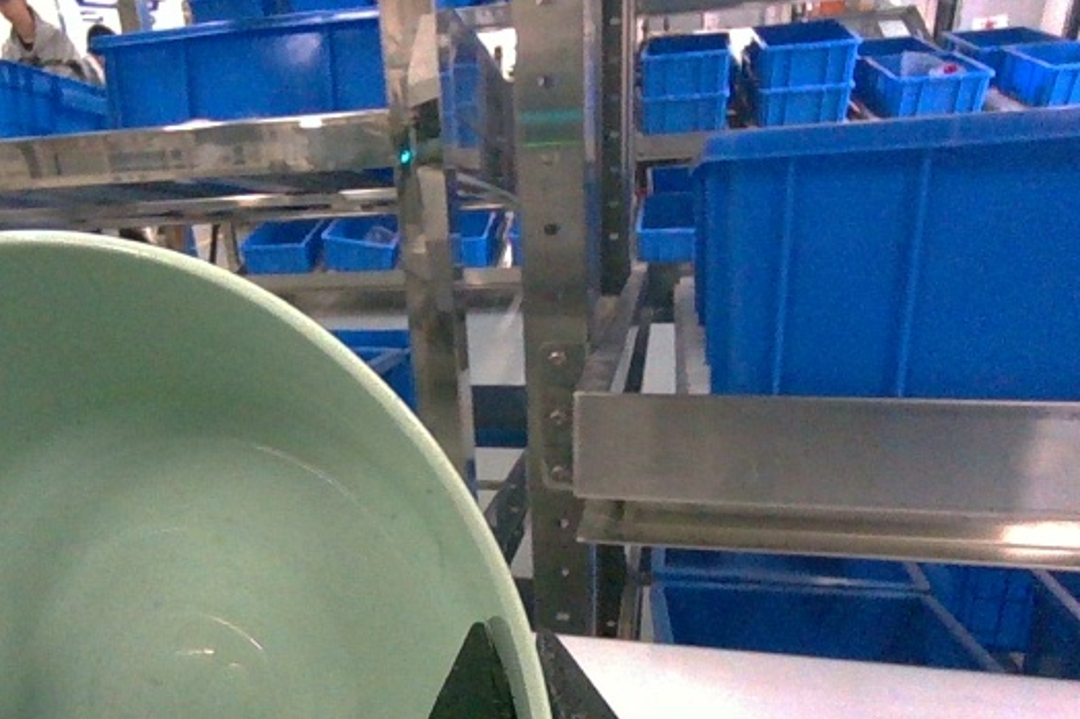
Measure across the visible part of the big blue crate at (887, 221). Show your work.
True size ≈ 15.2 cm
Edge pixels: (887, 122), (887, 394)
Size in pixels = 394 - 122 = 272 px
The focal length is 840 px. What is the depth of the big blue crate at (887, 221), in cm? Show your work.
Distance = focal length · true size / size in pixels = 840 · 15.2 / 272 = 46.9 cm
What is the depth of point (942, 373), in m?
0.48
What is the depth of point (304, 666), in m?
0.12
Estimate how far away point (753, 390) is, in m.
0.51
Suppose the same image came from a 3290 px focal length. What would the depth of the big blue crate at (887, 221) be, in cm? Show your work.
Distance = focal length · true size / size in pixels = 3290 · 15.2 / 272 = 183.9 cm
